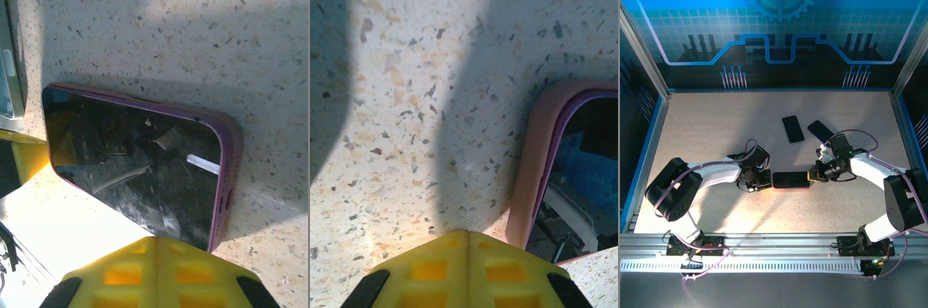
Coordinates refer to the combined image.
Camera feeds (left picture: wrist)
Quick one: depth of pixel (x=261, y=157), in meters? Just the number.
0.107

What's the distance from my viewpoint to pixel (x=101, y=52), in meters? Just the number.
0.153

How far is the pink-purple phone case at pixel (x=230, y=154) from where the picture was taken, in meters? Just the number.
0.101

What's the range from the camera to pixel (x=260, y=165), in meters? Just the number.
0.108

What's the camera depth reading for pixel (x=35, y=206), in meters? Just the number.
0.290

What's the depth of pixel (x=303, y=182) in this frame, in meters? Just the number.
0.099

